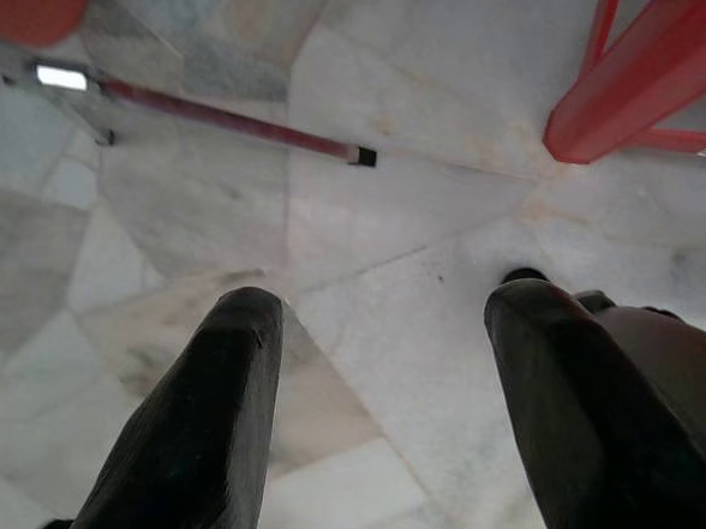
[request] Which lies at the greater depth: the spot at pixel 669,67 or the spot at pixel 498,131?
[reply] The spot at pixel 498,131.
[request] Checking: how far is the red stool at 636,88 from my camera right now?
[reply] 383 mm.
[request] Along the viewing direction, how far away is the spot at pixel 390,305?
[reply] 656 mm.
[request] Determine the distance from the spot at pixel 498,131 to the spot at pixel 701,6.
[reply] 328 mm.
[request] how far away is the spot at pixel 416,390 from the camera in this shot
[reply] 655 mm.
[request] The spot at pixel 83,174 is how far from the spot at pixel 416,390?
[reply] 598 mm.
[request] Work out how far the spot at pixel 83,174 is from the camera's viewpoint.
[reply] 748 mm.
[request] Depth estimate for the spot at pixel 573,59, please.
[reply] 598 mm.
